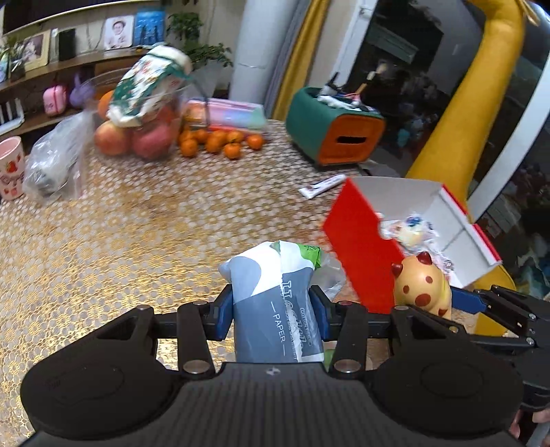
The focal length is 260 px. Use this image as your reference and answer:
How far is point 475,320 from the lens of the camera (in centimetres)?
37.4

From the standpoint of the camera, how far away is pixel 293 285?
0.120 meters

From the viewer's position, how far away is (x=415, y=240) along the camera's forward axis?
0.423 meters

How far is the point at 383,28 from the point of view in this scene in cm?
125.4

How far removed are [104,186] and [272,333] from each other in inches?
16.56

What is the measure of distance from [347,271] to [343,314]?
288 mm

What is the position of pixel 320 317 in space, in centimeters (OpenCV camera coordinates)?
(2.2, 4.1, 11.2)

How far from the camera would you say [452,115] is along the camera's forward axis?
19.50 inches

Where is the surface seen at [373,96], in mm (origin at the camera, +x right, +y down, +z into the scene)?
(822, -1079, 1792)

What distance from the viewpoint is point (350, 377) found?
0.057 m

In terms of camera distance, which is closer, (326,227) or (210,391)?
(210,391)

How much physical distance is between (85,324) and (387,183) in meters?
0.489

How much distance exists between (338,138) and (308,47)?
1.216 m

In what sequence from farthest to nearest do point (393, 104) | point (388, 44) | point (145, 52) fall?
point (393, 104)
point (388, 44)
point (145, 52)

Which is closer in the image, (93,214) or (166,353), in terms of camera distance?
(166,353)

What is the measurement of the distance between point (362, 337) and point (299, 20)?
1.675m

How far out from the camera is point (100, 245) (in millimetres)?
307

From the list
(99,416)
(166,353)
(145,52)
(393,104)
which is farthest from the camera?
(393,104)

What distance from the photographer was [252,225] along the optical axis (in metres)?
0.400

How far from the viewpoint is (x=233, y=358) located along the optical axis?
26.0cm

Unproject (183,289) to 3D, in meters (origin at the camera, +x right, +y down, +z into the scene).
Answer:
(-0.111, 0.076, 0.302)

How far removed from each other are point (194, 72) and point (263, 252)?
162.2 cm
